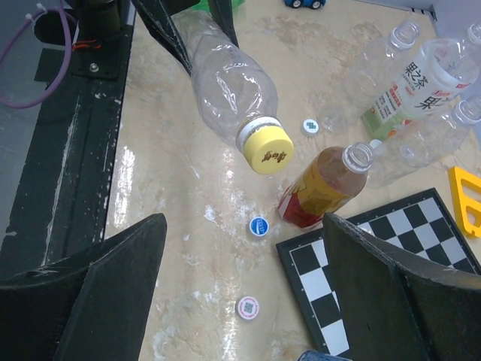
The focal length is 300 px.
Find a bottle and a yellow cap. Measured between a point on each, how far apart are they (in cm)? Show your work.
Bottle: pixel (236, 93), depth ≈ 19.5 cm
Yellow cap: pixel (269, 147), depth ≈ 17.3 cm
Offset in the image plane ≈ 4.3 cm
Depth offset = 19.5 - 17.3 = 2.2 cm
Total distance = √(offset in the image plane² + depth offset²) = √(4.3² + 2.2²) = 4.8 cm
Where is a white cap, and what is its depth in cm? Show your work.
Position in the image: (248, 304)
Opposite edges: (236, 308), (258, 308)
Apparent span = 258 - 236 = 22 px
Real span ≈ 3.0 cm
Distance = focal length · real span / apparent span = 300 · 3.0 / 22 = 40.9 cm
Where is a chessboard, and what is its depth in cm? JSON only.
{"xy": [416, 223], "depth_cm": 47.7}
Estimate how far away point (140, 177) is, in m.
0.430
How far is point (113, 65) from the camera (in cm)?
48.2
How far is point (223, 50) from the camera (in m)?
0.218
